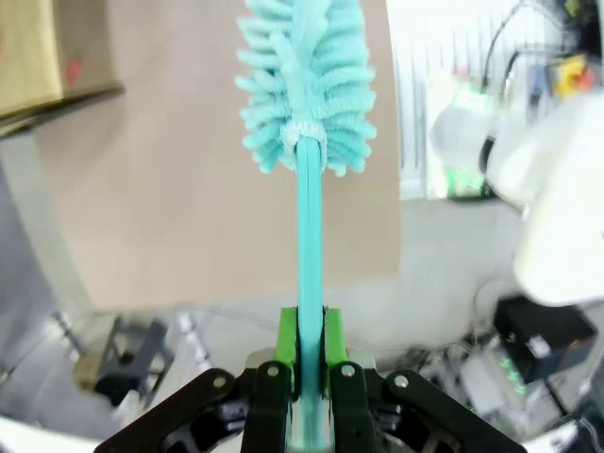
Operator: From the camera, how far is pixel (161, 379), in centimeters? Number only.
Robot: 167.9
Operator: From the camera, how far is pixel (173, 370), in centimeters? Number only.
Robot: 187.1
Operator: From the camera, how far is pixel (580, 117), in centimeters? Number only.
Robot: 26.4
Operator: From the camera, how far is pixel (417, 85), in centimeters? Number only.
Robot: 57.3
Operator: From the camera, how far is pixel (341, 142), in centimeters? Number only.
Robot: 14.3
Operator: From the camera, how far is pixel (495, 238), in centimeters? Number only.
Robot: 155.1
